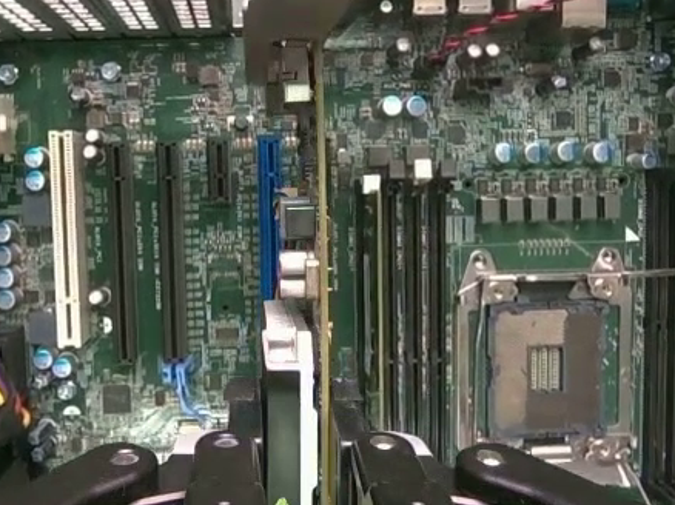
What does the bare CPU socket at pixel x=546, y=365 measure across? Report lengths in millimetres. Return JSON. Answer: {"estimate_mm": 48}
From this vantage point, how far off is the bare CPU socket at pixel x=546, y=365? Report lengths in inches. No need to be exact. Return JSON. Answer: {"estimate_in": 10}
